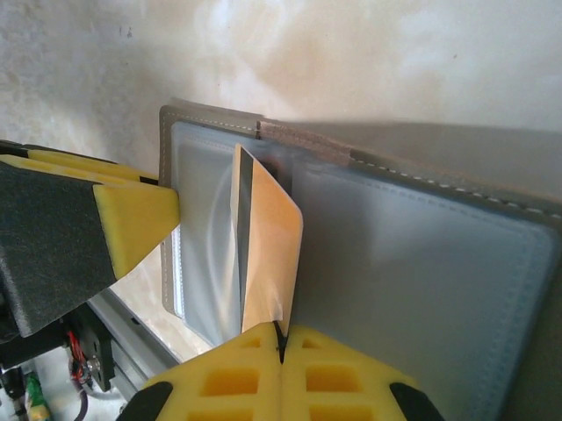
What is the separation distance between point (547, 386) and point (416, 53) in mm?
78

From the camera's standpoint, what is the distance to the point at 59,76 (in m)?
0.242

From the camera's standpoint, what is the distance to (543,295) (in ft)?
0.224

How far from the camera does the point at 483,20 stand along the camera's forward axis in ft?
0.228

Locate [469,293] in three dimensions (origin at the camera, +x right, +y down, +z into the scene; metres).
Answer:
(0.042, 0.018, 0.076)

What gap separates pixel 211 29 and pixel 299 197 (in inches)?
2.82

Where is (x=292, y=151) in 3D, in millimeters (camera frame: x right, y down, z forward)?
(4, -20, 108)

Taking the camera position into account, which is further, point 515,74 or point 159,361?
point 159,361

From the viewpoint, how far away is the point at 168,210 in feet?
0.473

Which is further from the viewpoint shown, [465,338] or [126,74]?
[126,74]

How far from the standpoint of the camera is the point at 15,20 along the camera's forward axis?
28.2cm

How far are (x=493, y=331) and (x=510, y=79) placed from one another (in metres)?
0.053

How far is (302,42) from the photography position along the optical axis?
100mm

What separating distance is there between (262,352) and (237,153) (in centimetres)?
6.8

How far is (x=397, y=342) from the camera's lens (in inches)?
3.57

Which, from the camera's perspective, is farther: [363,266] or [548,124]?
[363,266]

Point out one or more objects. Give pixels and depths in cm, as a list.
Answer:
- tan card [271, 254]: 10.6 cm

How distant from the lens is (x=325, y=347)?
0.077m
